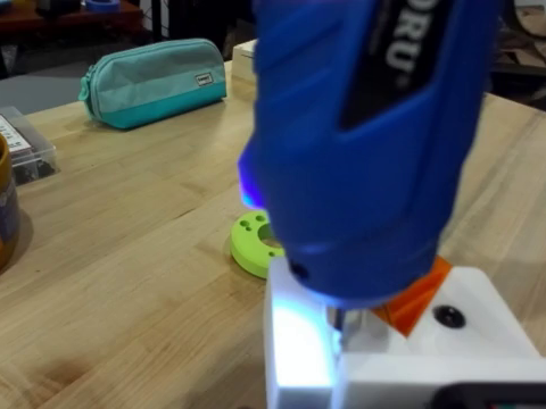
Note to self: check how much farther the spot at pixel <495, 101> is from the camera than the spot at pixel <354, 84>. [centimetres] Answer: 75.1
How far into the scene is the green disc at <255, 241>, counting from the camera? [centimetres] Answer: 38.9
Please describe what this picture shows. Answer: A blue power tool is held close to the camera above a white object on a wooden table, with a green ring-shaped part, a teal zippered pouch and other items nearby.
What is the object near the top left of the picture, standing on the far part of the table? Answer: It is a teal zippered pouch resembling a pencil case.
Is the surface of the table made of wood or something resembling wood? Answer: Yes, the table has a light wood-grain surface.
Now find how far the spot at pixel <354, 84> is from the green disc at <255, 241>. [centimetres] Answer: 32.4
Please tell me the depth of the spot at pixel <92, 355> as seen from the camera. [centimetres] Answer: 29.6
